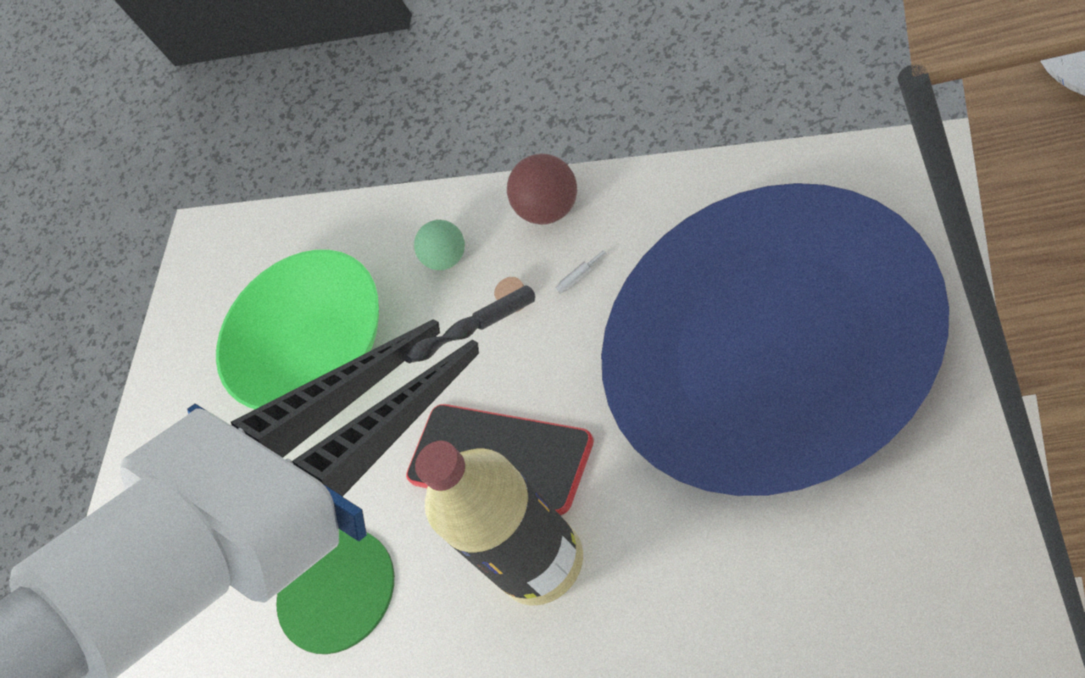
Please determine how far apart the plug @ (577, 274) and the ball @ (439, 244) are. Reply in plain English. It's about 0.12 m.
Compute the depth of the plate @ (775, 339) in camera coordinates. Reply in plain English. 1.15 m.
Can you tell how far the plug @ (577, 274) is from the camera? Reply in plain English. Estimated at 1.25 m.
